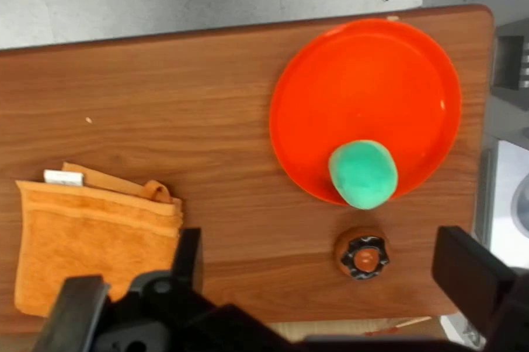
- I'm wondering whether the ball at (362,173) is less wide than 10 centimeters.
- Yep
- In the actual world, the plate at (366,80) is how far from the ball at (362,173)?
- 10.0 centimeters
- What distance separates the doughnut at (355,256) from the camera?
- 47.7 centimeters
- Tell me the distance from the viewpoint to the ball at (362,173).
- 40.2 centimeters
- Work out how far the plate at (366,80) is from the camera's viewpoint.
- 43.0 centimeters
